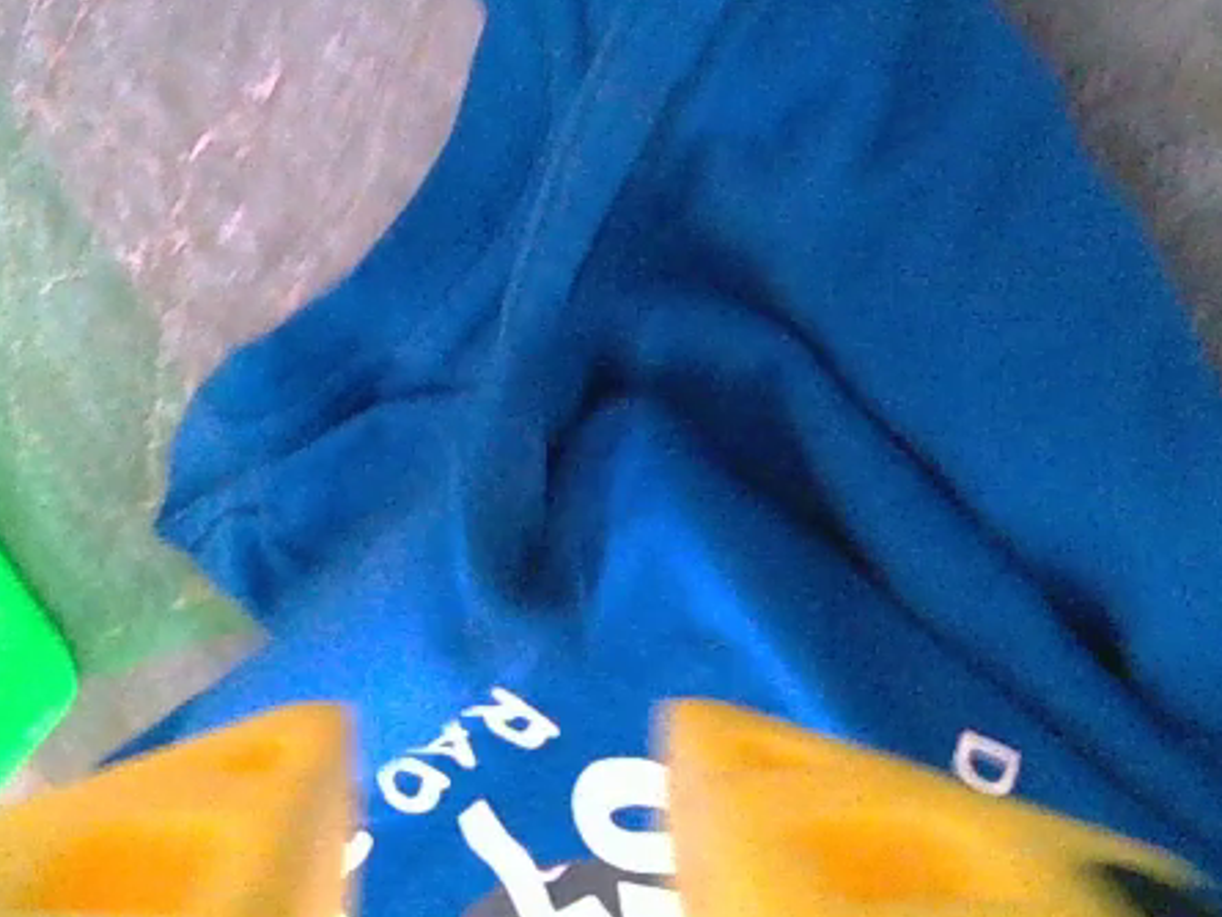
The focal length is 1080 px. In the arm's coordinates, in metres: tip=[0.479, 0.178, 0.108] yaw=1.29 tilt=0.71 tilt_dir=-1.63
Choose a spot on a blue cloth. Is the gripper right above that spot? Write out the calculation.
Blue cloth: at (764, 374)
Spot straight below the gripper: (796, 452)
Gap right in the picture ≈ -0.005 m
Gap up in the picture ≈ 0.008 m
Picture right, in the arm's axes = (cos(yaw), sin(yaw)) = (cos(1.29), sin(1.29)) = (0.277, 0.961)
Picture up, in the arm's axes = (-sin(yaw), cos(yaw)) = (-0.961, 0.277)
Move = gap right · picture right + gap up · picture up = -0.005 · (0.277, 0.961) + 0.008 · (-0.961, 0.277) = (-0.009, -0.003) m
Goal = tip + move = (0.479, 0.178) + (-0.009, -0.003) = (0.470, 0.175) m
Distance to move = √((-0.009)² + (-0.003)²) = 0.009 m
Lined up (within 0.02 m)? 0.009 < 0.02, so yes
